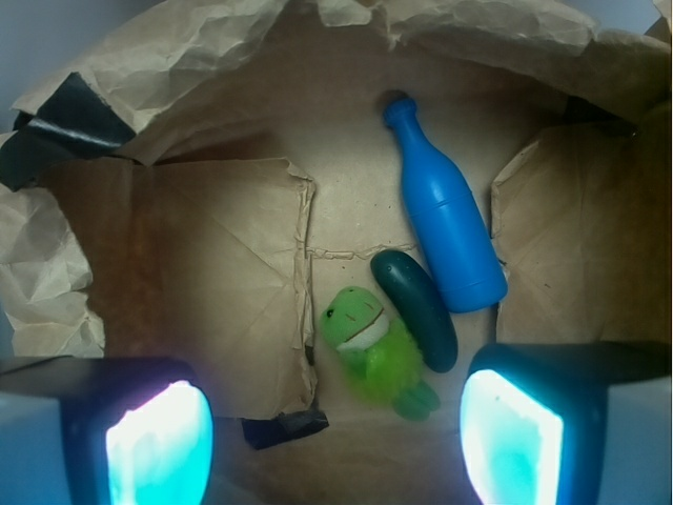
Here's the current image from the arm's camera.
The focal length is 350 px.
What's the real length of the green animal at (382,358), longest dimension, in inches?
Roughly 3.0 inches.

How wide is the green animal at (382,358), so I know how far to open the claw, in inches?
Roughly 1.5 inches.

